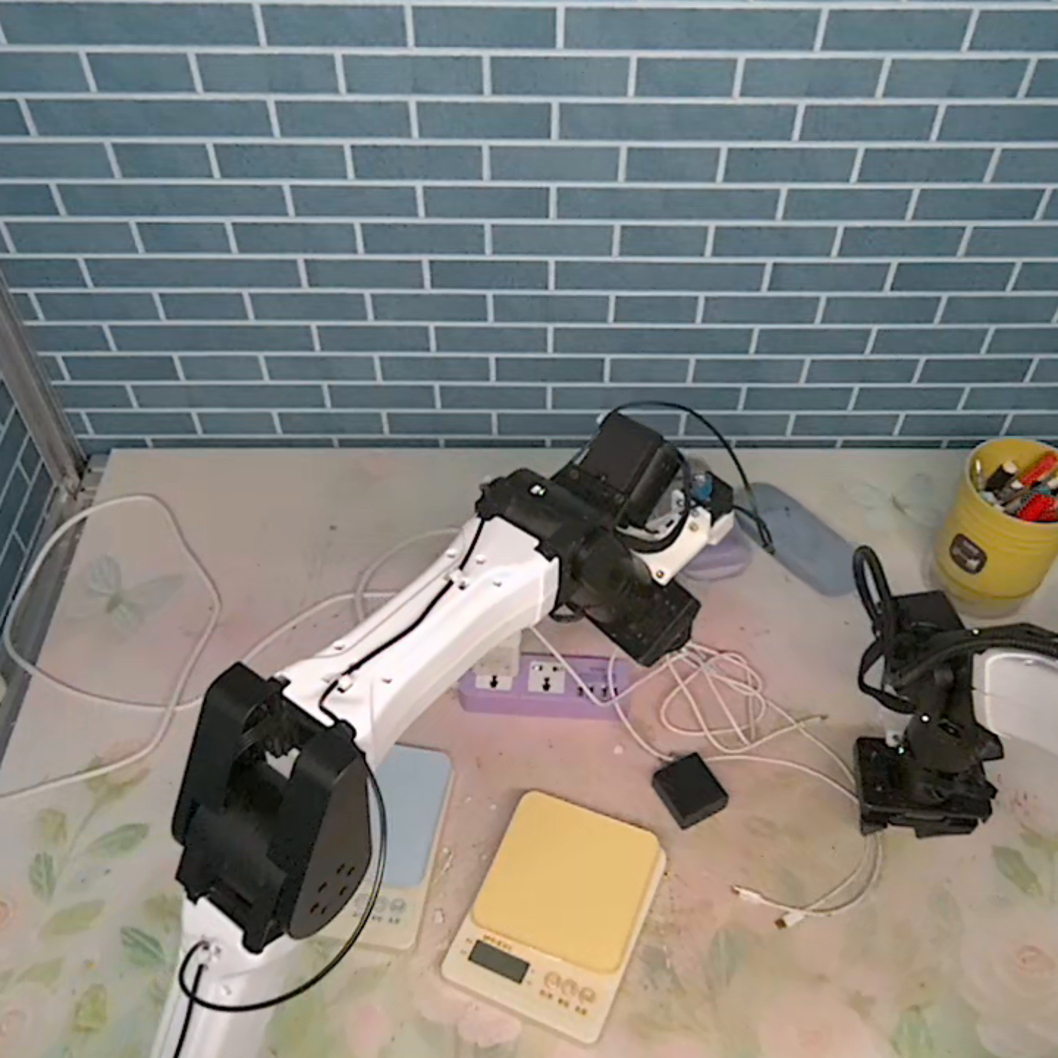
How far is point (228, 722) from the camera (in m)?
0.55
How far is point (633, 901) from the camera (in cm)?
88.0
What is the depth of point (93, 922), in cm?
89.6
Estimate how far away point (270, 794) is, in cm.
57.6
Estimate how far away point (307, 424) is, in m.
1.25
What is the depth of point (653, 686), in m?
1.03
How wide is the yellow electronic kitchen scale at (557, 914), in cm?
13.6
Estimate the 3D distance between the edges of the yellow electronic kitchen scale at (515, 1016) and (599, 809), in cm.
17.7
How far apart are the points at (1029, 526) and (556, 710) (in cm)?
46.4
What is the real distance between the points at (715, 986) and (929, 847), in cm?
22.7
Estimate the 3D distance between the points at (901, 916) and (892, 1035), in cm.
9.9
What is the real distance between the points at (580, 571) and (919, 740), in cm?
32.2
